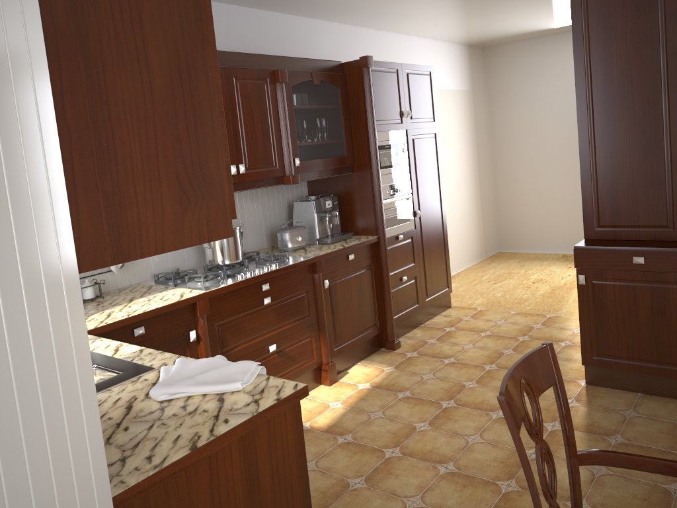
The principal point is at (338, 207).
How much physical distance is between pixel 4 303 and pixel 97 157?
1.28 ft

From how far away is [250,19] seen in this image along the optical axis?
13.0 feet

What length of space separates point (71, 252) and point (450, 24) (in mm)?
4799

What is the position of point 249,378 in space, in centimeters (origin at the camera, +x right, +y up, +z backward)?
(-25, -49, -166)

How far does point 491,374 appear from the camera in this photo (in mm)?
3528

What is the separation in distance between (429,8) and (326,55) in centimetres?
88

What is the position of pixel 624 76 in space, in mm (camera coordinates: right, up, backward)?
(1480, 677, -3024)

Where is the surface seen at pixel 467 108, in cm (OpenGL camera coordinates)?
(144, 110, -655)

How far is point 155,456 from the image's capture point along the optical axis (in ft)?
4.22

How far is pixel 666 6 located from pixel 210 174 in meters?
2.59

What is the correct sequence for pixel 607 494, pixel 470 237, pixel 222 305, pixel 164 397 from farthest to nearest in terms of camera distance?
pixel 470 237, pixel 222 305, pixel 607 494, pixel 164 397

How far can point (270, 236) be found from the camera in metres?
4.08

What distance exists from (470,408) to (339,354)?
94cm

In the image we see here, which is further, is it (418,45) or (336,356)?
(418,45)

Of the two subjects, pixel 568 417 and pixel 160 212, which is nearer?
pixel 160 212

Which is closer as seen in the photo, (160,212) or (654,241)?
(160,212)

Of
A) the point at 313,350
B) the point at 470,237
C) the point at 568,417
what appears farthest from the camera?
the point at 470,237

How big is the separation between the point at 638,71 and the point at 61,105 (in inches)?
111

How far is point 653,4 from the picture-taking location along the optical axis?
2.90 m

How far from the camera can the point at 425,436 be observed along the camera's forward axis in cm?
287

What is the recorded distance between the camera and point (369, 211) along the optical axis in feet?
13.4

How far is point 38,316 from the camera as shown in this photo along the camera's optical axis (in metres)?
0.92

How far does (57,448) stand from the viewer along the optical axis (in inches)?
37.0
